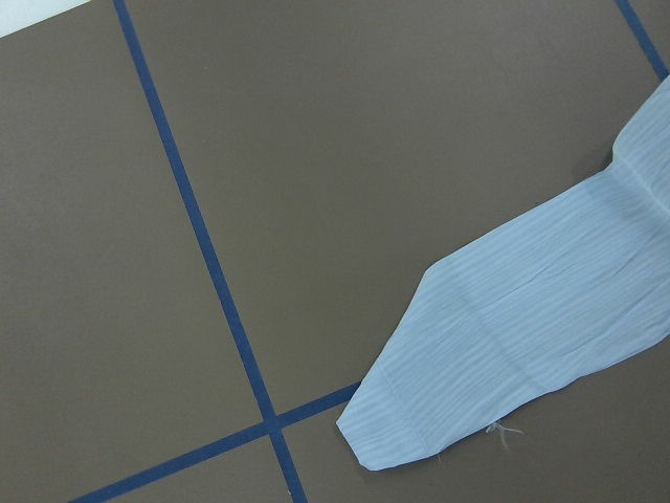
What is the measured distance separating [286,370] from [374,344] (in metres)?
0.071

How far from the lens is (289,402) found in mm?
371

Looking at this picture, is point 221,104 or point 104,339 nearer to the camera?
point 104,339

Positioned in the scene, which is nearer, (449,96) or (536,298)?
(536,298)

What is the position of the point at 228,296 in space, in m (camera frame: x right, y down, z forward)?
(-0.084, 0.033, 0.385)

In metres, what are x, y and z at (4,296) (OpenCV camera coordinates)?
(-0.268, 0.034, 0.393)

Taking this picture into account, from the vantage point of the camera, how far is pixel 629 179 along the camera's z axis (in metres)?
0.383

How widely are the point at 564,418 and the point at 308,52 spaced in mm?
355

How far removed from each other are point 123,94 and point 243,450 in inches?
12.19

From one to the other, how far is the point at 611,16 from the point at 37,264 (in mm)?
520

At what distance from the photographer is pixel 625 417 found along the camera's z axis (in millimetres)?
358

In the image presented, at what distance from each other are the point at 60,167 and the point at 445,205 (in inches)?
12.67

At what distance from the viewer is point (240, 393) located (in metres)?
0.373

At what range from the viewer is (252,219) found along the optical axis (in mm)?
394

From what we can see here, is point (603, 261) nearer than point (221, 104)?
Yes

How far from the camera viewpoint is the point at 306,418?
369mm

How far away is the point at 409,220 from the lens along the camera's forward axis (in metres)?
0.389

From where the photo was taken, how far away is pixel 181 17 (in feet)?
1.398

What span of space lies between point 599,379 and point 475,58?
274mm

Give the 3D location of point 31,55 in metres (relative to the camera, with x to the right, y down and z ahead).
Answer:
(-0.268, -0.176, 0.427)

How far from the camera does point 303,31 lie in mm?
419
